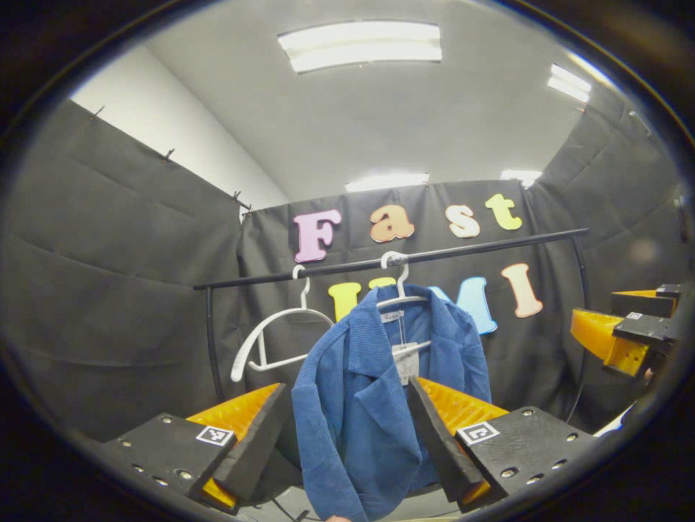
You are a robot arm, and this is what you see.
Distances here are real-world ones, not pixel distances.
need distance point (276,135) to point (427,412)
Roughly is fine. 2.6 m
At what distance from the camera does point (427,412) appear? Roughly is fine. 0.1 m
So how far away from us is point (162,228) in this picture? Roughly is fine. 0.8 m
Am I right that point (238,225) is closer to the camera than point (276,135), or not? Yes
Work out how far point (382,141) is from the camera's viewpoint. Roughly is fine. 2.2 m
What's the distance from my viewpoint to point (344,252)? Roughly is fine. 1.3 m
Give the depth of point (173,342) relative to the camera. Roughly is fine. 0.7 m
